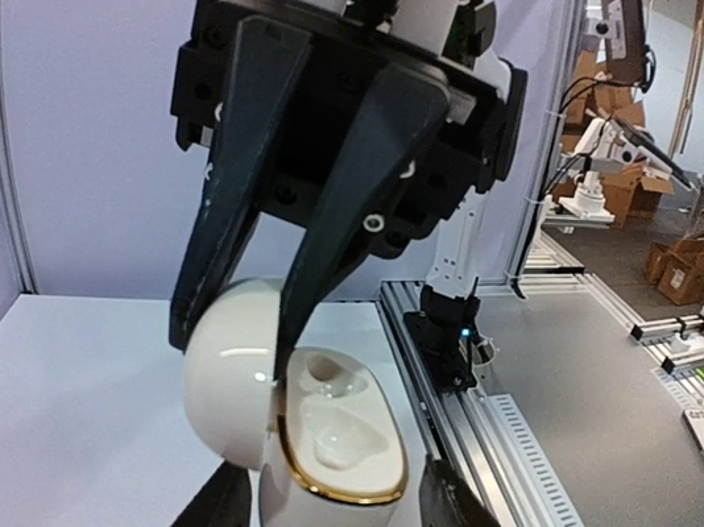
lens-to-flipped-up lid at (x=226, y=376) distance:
6.3 centimetres.
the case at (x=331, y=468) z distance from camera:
6.6 centimetres.
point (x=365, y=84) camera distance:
11.3 centimetres.
